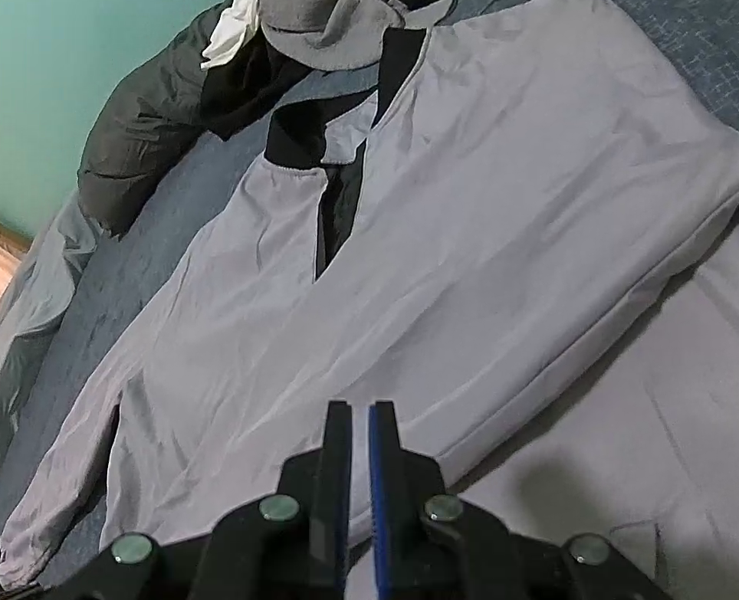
In this image, which is closer: pixel (734, 488) or pixel (100, 233)?
a. pixel (734, 488)
b. pixel (100, 233)
a
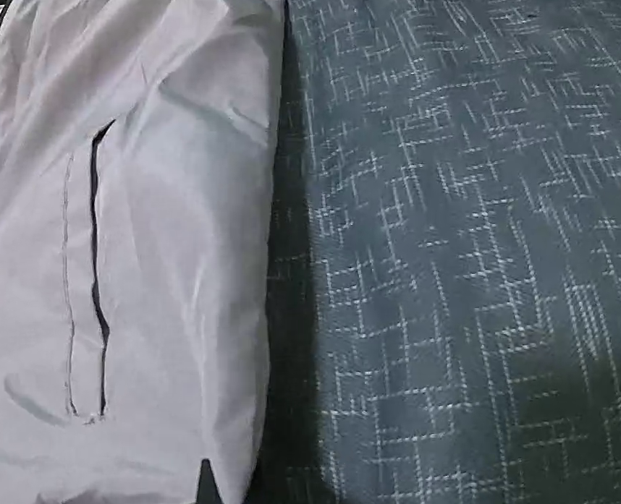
In this image, which is closer: pixel (218, 326) or pixel (504, 132)?
a. pixel (218, 326)
b. pixel (504, 132)
a
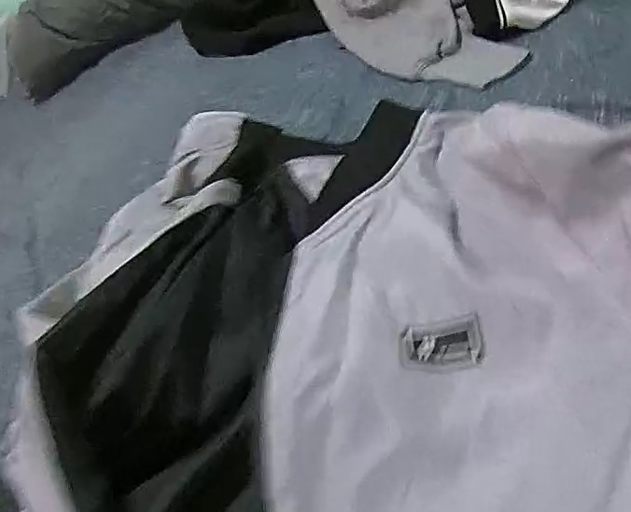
In this image, which is closer: pixel (199, 161) or pixel (25, 136)?
a. pixel (25, 136)
b. pixel (199, 161)
b
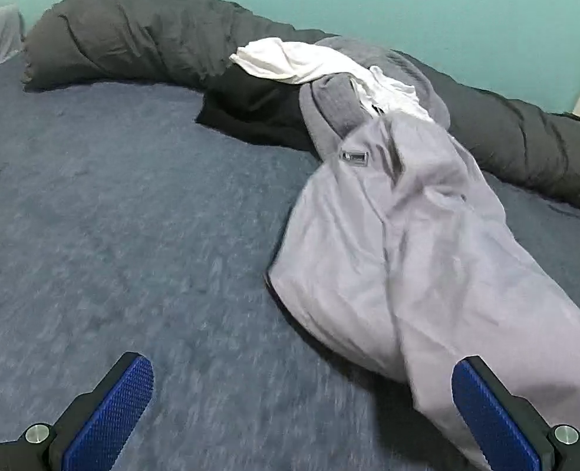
In this image, which is closer: pixel (426, 328) or pixel (230, 180)?
a. pixel (426, 328)
b. pixel (230, 180)
a
